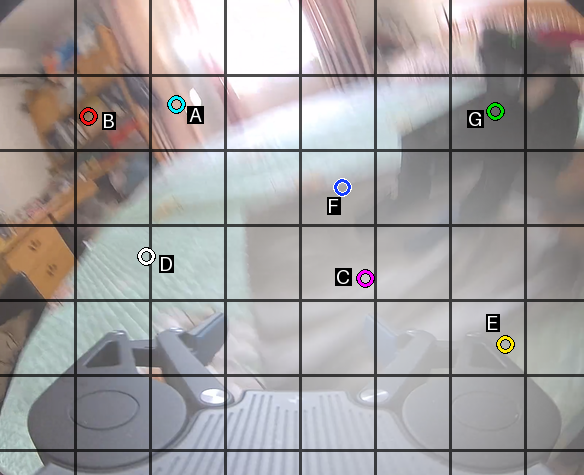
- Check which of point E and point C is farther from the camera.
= point C
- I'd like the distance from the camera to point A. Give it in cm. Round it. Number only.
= 195
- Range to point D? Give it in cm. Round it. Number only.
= 43
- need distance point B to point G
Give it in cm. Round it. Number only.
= 260
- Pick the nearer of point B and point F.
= point F
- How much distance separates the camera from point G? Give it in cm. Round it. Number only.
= 10
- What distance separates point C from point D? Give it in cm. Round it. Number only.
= 39
